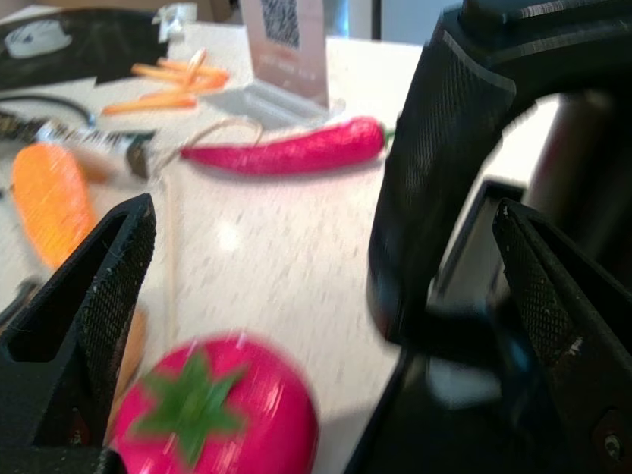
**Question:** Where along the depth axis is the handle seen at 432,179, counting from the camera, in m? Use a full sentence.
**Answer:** From where the picture was taken, the handle seen at 432,179 is about 0.14 m away.

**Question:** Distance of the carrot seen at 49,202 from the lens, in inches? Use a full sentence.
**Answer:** The distance from the camera to the carrot seen at 49,202 is 13 in.

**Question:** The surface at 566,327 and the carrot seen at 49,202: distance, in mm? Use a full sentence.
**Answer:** Taking depth into account, the surface at 566,327 and the carrot seen at 49,202 are 325 mm apart.

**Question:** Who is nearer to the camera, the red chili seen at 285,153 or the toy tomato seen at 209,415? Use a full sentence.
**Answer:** Looking at the red chili seen at 285,153 and the toy tomato seen at 209,415, the camera sits closer to the toy tomato.

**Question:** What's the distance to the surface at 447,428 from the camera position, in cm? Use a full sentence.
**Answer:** The estimated depth of the surface at 447,428 from the camera is 23 cm.

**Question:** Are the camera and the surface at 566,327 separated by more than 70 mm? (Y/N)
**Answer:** Y

